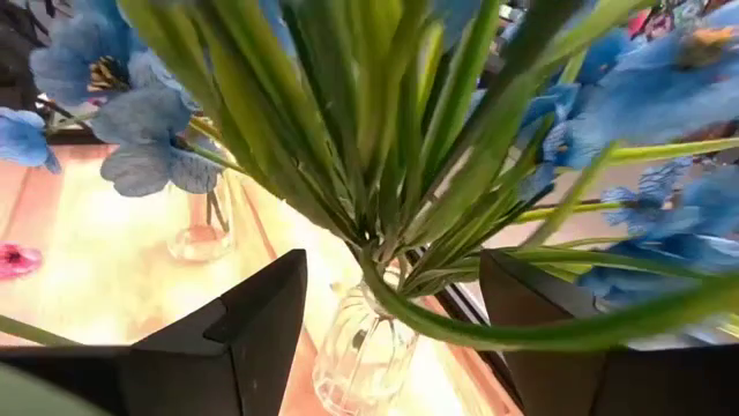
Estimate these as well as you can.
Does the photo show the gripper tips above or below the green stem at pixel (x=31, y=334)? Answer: Above
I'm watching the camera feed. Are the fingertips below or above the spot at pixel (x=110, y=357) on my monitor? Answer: Above
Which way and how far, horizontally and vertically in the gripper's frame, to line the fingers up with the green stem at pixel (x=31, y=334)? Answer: Left 9.6 inches, down 4.8 inches
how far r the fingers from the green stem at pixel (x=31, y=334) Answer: Roughly 11.6 inches
